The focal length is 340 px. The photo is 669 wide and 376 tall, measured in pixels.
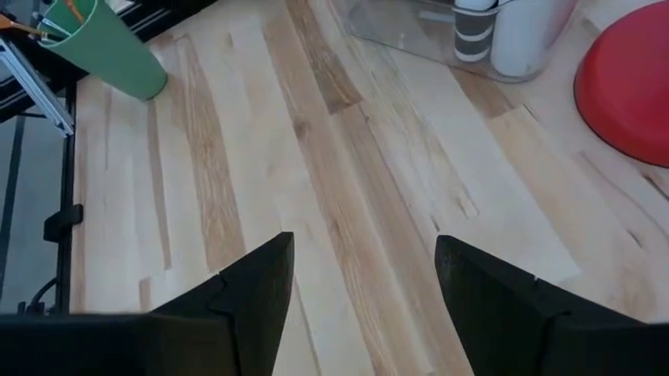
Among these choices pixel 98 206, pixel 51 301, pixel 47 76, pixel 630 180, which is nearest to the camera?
pixel 630 180

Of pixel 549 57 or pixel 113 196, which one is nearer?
pixel 549 57

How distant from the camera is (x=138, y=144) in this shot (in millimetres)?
453

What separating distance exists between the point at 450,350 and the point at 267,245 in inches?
8.88

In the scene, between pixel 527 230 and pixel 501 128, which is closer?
pixel 527 230

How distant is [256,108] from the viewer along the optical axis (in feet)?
1.35

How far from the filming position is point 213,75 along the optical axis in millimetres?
457

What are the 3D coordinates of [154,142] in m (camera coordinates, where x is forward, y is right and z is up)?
(0.445, -0.239, 0.062)

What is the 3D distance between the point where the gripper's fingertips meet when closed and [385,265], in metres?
0.20

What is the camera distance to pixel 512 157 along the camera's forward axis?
29.8 centimetres

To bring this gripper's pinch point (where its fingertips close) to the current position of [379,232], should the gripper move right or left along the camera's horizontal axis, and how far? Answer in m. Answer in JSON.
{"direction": "right", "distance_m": 0.030}

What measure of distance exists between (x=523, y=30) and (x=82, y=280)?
20.70 inches

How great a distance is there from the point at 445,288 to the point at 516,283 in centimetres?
2.9

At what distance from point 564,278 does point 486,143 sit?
12.8 cm

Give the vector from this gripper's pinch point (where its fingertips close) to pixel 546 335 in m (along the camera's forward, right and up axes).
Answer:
(-0.051, 0.026, -0.007)

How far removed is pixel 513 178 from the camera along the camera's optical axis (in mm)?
292

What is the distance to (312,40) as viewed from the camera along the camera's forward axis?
424 mm

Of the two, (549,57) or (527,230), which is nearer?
(527,230)

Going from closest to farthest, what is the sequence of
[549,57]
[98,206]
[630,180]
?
[630,180]
[549,57]
[98,206]

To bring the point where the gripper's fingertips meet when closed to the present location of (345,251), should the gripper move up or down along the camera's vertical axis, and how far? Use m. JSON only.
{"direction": "down", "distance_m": 0.039}

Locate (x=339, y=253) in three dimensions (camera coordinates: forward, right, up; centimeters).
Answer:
(31.5, 0.4, -5.9)

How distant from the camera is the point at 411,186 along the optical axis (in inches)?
12.48

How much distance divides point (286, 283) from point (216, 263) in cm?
28.4

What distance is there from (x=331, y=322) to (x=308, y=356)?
0.04 metres

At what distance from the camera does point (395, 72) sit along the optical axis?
368 mm

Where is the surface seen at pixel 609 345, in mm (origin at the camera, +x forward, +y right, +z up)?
(47, 38, -22)

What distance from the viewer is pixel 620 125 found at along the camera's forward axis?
0.26 metres
